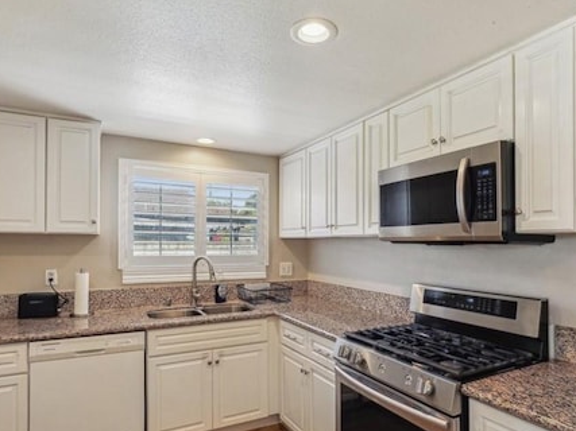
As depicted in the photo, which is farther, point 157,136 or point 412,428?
point 157,136

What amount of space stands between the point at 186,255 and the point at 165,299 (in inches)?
15.7

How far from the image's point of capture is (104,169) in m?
3.21

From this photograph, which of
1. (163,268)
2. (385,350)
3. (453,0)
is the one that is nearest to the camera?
(453,0)

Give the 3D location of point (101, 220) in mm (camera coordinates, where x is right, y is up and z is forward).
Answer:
(-1428, -42, 3188)

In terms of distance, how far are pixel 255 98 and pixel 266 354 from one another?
181 centimetres

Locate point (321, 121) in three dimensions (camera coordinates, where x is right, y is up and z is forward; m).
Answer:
(0.24, 0.64, 2.75)

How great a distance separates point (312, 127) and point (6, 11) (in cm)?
179

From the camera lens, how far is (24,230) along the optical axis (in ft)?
8.81

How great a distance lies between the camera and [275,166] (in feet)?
12.6

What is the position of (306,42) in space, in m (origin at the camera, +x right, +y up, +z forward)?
(0.08, 0.71, 1.68)

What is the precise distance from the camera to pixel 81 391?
95.3 inches

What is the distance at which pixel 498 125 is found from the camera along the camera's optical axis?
1.68 metres

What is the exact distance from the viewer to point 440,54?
1.75 meters

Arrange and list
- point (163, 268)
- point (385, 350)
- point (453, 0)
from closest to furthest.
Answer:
point (453, 0), point (385, 350), point (163, 268)

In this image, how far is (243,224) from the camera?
3672mm

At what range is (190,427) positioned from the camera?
270cm

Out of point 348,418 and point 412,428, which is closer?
point 412,428

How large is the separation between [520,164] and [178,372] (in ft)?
7.76

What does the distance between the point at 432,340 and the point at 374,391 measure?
43 centimetres

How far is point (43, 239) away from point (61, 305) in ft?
1.61

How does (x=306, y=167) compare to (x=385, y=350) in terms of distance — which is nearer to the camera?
(x=385, y=350)

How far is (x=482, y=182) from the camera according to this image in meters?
1.66
